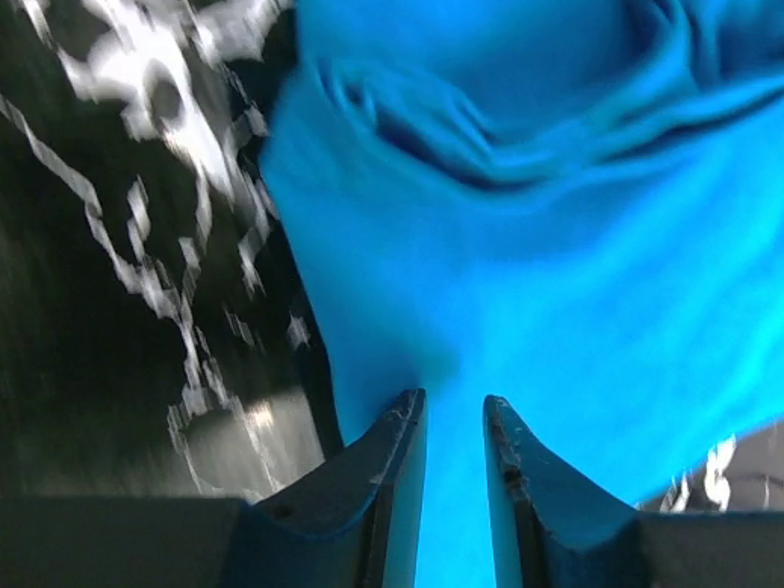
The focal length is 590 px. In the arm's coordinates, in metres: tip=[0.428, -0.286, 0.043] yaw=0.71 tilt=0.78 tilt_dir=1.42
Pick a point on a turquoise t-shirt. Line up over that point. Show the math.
Turquoise t-shirt: pixel (566, 185)
Where the gripper would land: (437, 399)
Error right in the image ≈ 0.042 m
Error up in the image ≈ 0.051 m
Image right, in the arm's axes = (cos(yaw), sin(yaw)) = (cos(0.71), sin(0.71)) = (0.758, 0.652)
Image up, in the arm's axes = (-sin(yaw), cos(yaw)) = (-0.652, 0.758)
Move = error right · image right + error up · image up = 0.042 · (0.758, 0.652) + 0.051 · (-0.652, 0.758) = (-0.001, 0.066) m
New position = tip + move = (0.428, -0.286) + (-0.001, 0.066) = (0.427, -0.220) m
Distance to move = √((-0.001)² + 0.066²) = 0.066 m
Lined up before moving (within 0.02 m)? 0.066 ≥ 0.02, so no
